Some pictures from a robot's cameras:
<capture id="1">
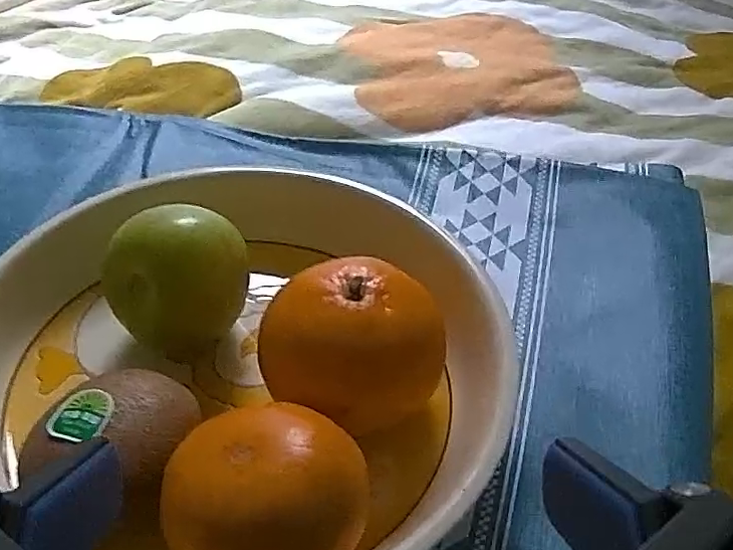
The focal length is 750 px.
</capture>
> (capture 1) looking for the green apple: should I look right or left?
left
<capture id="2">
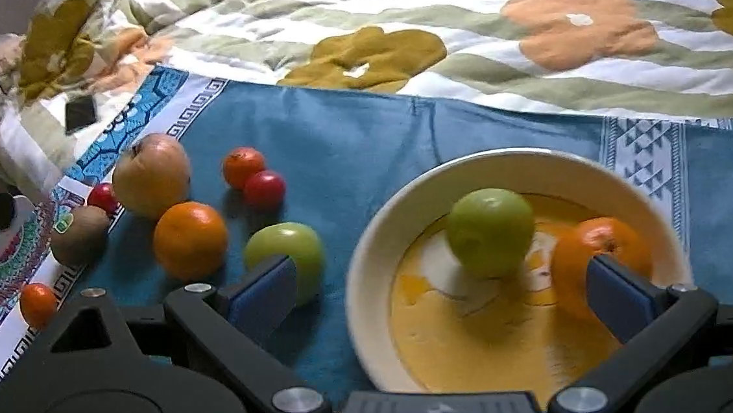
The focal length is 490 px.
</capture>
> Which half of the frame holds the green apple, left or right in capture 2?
right
